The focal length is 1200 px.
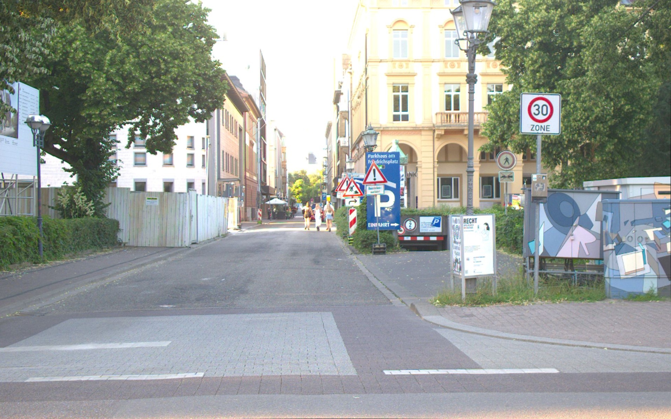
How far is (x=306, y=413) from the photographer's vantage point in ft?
26.8

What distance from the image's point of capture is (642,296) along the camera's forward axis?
55.2 feet

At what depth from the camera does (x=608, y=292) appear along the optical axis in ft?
56.5

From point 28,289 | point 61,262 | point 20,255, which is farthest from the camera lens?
point 61,262

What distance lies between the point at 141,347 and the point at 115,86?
2539 centimetres

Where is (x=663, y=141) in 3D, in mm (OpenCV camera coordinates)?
(15657, -3012, 56847)

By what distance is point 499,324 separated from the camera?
1475cm

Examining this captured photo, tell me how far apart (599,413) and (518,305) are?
8.47 m

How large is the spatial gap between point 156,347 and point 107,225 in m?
26.5

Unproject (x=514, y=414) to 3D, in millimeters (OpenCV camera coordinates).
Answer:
(1224, 1409, 8098)

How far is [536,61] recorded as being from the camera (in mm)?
50858

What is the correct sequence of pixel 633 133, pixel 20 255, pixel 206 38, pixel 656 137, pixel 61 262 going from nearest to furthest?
pixel 20 255
pixel 61 262
pixel 206 38
pixel 633 133
pixel 656 137

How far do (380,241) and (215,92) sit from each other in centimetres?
842

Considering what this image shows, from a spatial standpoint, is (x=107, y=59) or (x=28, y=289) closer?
(x=28, y=289)

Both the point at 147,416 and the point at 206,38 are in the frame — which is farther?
the point at 206,38

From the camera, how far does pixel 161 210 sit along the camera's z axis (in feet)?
144

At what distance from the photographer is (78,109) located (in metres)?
40.8

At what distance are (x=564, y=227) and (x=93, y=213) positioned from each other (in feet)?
90.0

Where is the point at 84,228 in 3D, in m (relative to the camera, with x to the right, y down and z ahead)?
(-7.35, 0.68, 35.36)

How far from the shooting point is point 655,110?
51.1 m

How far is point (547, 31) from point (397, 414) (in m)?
44.1

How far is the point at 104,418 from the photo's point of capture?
8.16 meters

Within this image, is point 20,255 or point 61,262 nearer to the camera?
point 20,255
